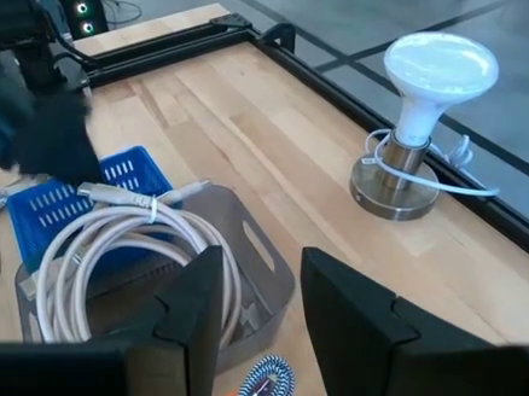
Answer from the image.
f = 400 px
### How far in front of the tool tip does the blue basket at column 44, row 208 sit along the tool axis, ignoring sideways offset? Measure in meters. Answer in JSON.
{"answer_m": 0.298}

### How far sideways must you move the gripper to be aligned with the blue basket? Measure in meters. Answer in JSON. Positive means right.
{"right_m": -0.212}

### Still short of the white lamp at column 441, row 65 after the jaws advance 0.49 meters straight ahead? Answer in JSON.
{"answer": false}

### gripper has to go right for the white lamp? Answer in JSON.
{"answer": true}

### Find how much the white lamp is above or below the end effector axis, per the wrist camera. Measure in meters. Answer in JSON. Use signs: + is up.
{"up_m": 0.042}

